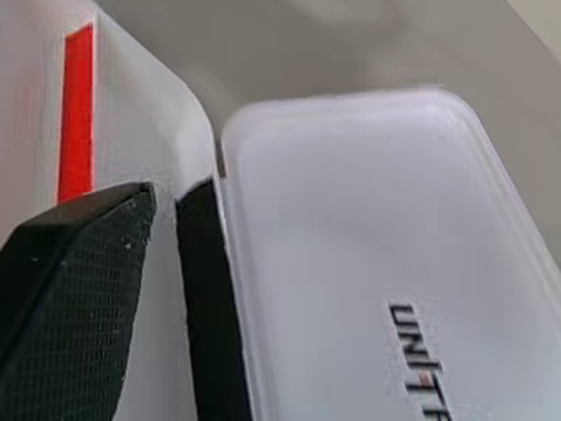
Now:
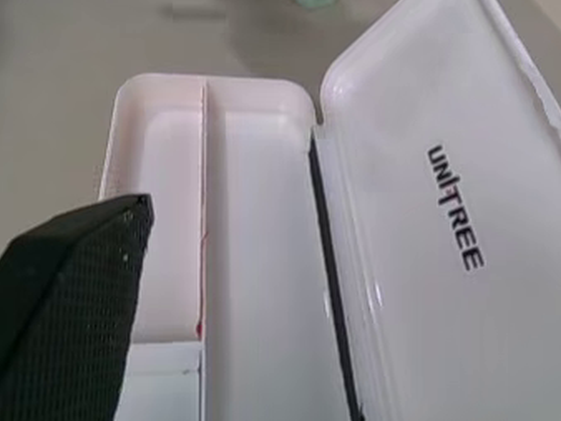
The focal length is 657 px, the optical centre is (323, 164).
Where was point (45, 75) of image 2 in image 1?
out of view
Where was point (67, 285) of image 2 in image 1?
on the gripper
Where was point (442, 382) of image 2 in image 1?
out of view
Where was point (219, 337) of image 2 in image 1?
out of view
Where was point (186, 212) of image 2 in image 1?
out of view
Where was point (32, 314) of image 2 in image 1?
on the gripper
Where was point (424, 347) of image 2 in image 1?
out of view
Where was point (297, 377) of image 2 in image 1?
out of view
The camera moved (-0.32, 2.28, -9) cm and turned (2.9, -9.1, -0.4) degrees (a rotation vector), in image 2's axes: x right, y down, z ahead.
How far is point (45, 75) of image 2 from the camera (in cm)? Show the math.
Same point in image 1: out of view, so can't triangulate
Depth ≈ 30.9 cm
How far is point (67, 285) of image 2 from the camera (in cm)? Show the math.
Same point in image 1: it moves with the camera, so can't triangulate
Depth ≈ 7.0 cm
